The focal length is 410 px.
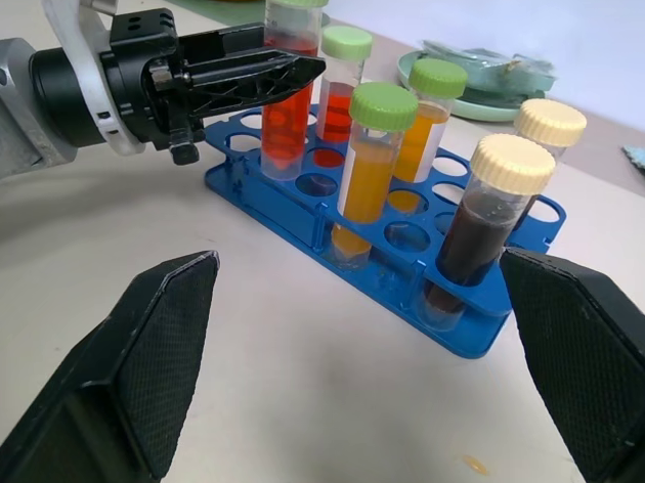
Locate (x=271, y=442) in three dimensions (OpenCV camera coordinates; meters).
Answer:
(-0.024, 0.094, 0.188)

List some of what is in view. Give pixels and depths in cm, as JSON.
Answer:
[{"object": "cream cap", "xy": [512, 165], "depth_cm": 17.4}, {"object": "green cap", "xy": [347, 42], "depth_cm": 27.4}]

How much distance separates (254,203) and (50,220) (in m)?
0.14

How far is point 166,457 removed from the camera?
0.07 metres

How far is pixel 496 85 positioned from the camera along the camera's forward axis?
48.2 centimetres

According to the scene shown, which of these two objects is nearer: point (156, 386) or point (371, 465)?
point (156, 386)

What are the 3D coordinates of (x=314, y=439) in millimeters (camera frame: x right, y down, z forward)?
(-4, 94, 192)

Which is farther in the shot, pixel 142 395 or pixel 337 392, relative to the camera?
pixel 337 392

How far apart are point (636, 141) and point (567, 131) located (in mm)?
407

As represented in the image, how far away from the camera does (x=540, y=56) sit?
0.57m

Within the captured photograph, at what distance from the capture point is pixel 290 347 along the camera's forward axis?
229 mm

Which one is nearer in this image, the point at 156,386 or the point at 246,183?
the point at 156,386

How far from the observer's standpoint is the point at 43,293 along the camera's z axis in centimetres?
23.2

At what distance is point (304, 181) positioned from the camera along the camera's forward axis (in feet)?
0.93

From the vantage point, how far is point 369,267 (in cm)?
27.4

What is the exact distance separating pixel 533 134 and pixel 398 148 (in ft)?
0.24

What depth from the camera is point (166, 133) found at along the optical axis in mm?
214

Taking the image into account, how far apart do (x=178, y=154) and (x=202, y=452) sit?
0.14m
